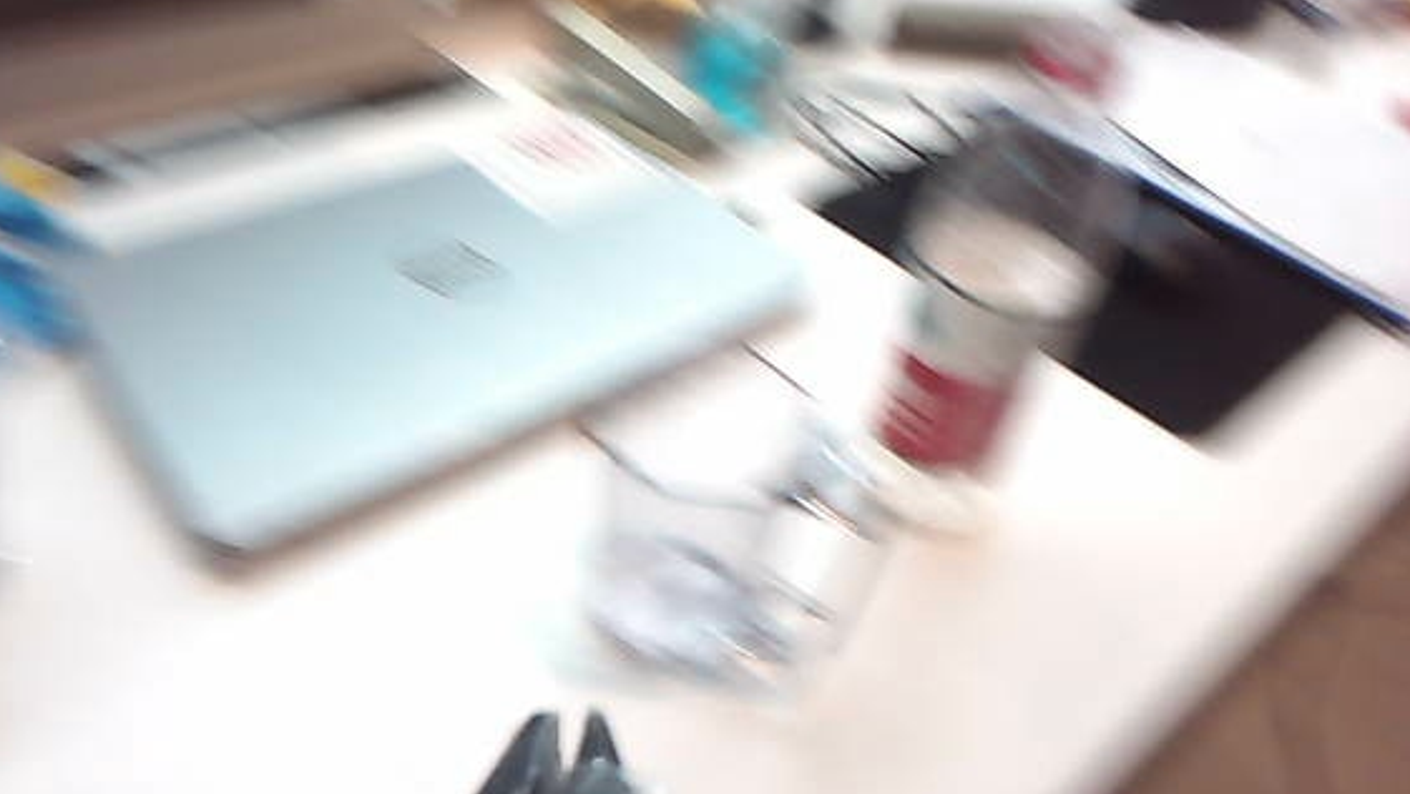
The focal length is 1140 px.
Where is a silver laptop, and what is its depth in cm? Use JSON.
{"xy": [300, 360], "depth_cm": 51.7}
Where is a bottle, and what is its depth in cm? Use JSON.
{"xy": [1011, 242], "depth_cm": 41.6}
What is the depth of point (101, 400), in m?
0.51
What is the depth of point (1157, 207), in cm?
73.5
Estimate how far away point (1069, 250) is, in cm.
41.6
